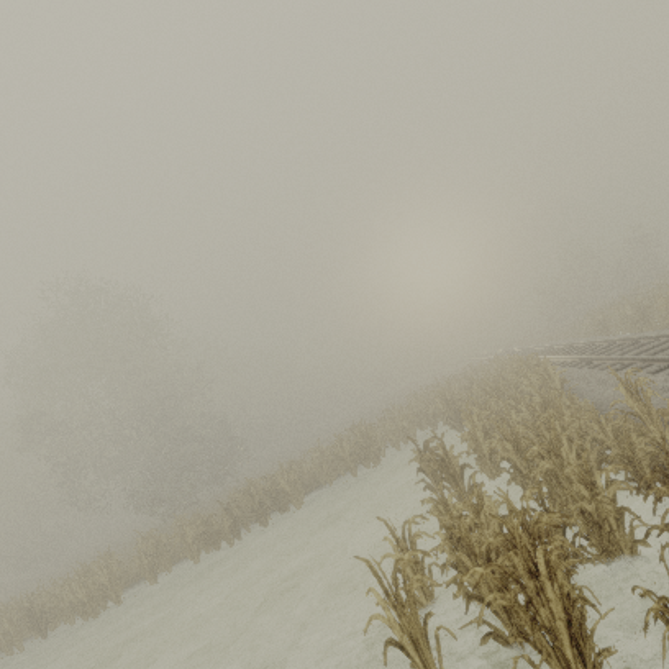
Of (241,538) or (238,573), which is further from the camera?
(241,538)

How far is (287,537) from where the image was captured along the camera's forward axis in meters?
17.5

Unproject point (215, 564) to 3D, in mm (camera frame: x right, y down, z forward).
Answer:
(-4350, 8469, 18264)

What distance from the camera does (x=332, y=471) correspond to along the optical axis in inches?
963

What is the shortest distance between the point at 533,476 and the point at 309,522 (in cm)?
1095

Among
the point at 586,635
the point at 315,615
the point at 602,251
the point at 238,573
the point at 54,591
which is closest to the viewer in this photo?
the point at 586,635

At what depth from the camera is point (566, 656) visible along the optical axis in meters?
4.18

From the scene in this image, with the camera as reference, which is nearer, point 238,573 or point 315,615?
point 315,615

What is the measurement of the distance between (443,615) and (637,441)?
13.1ft

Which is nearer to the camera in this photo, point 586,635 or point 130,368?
point 586,635

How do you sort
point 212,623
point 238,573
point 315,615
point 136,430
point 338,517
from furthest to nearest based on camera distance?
point 136,430, point 338,517, point 238,573, point 212,623, point 315,615

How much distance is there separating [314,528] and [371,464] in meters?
7.60

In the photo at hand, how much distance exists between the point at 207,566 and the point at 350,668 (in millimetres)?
12913

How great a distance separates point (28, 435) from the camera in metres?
32.3

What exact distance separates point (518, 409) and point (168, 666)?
1121 centimetres
